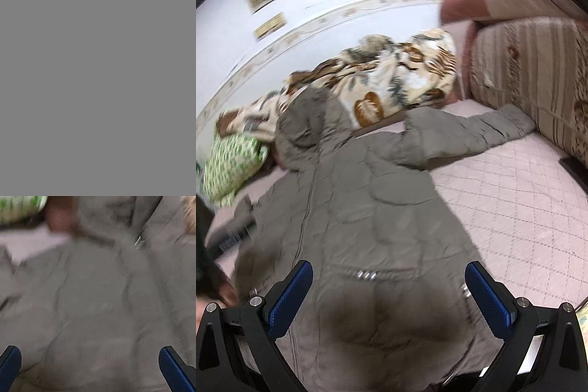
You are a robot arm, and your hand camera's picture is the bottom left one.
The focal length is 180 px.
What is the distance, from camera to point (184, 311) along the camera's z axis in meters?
0.260

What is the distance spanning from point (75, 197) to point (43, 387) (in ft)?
1.457

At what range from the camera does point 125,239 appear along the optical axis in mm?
407

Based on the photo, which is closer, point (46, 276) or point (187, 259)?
point (46, 276)

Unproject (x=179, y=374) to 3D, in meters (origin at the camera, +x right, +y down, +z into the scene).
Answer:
(0.044, 0.042, 0.080)

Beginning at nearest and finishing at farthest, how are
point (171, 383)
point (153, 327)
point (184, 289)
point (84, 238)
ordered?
point (171, 383) < point (153, 327) < point (184, 289) < point (84, 238)

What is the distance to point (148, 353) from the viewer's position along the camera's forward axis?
0.683 ft

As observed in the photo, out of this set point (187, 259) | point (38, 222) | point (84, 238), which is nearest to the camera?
point (187, 259)

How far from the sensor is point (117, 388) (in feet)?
0.569

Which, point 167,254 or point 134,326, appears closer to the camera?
point 134,326

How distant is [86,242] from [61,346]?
0.258m

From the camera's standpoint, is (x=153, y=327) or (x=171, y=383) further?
(x=153, y=327)

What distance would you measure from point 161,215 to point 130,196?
0.089 meters

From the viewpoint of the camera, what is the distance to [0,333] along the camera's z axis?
0.225m

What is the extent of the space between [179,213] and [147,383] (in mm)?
406

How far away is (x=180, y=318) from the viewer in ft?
0.822

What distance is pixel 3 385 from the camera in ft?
0.255

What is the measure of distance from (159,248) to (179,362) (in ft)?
1.099

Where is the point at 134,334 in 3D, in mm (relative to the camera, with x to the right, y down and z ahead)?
(50, 55, 233)

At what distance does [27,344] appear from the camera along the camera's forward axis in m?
0.215

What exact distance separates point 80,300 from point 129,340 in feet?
0.334

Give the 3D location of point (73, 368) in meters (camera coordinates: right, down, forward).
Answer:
(-0.029, 0.089, 0.198)

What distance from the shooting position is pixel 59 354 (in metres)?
0.213
